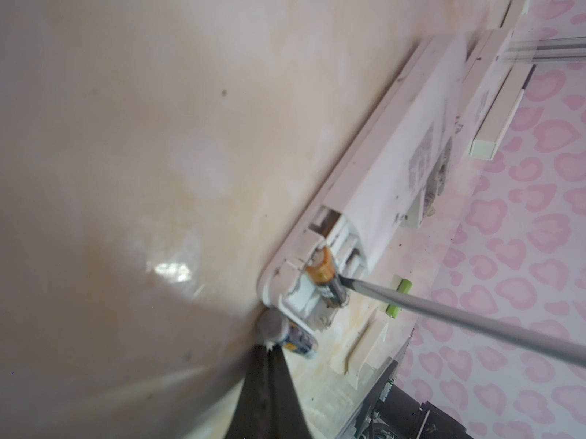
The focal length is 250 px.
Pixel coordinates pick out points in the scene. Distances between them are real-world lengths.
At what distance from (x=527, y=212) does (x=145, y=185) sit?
0.87m

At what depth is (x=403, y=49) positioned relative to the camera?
0.10m

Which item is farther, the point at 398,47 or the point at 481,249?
the point at 481,249

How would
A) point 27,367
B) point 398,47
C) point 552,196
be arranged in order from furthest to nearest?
point 552,196 → point 398,47 → point 27,367

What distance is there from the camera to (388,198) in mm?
104

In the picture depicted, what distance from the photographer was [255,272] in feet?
0.25

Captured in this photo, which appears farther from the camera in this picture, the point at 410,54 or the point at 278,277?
the point at 410,54

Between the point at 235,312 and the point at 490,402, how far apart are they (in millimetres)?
885

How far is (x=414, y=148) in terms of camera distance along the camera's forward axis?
0.11 m

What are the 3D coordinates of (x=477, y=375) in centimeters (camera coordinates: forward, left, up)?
(69.5, -47.2, -37.7)

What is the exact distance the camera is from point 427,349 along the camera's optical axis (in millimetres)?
755

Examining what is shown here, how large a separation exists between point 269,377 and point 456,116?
15.1cm

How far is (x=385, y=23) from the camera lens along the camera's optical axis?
8.6 cm

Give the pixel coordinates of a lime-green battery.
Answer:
(404, 286)

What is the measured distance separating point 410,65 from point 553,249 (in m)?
0.78

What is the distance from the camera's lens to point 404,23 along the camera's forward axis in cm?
9.7

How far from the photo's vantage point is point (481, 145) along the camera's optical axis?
13.86 inches

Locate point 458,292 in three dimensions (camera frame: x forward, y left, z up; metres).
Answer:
(0.730, -0.447, -0.188)
